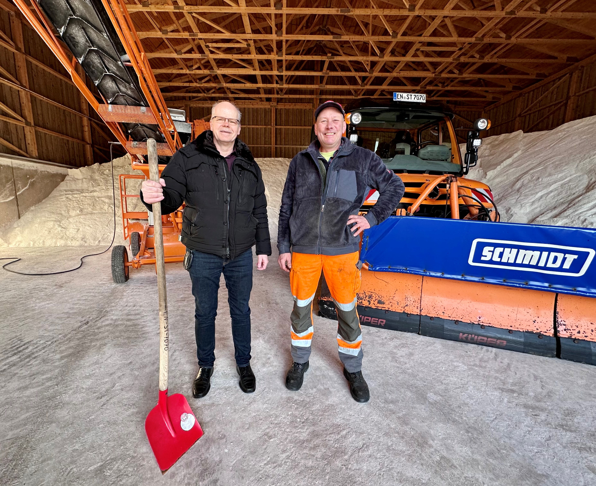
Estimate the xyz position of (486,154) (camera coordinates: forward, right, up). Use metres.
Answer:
(9.60, 6.61, 3.11)

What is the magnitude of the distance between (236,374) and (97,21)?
3.71m

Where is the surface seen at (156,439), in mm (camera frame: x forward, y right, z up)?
(1450, -747, -1040)

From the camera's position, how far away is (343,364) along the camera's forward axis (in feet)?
6.75

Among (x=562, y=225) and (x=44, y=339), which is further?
(x=562, y=225)

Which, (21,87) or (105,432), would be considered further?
(21,87)

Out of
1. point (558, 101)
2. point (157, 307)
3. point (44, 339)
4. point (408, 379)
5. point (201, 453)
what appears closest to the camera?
point (201, 453)

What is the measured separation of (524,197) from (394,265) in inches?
215

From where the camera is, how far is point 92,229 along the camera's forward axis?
7152mm

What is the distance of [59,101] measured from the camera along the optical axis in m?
10.1

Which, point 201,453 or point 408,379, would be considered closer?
point 201,453

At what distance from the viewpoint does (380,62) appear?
939 cm

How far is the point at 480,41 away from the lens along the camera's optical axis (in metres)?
7.77

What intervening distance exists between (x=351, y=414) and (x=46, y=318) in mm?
3278

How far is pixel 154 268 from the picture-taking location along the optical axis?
16.0 ft

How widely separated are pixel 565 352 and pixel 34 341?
463 centimetres

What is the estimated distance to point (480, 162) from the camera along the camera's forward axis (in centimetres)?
929

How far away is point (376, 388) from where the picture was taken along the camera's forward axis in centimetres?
198

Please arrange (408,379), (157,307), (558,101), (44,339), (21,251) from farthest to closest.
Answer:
(558,101)
(21,251)
(157,307)
(44,339)
(408,379)

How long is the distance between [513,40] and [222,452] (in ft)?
37.8

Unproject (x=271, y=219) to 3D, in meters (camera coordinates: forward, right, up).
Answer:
(8.78, -0.85, 0.75)

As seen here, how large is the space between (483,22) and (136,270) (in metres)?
11.0

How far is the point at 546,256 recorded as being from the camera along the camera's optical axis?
2125 mm
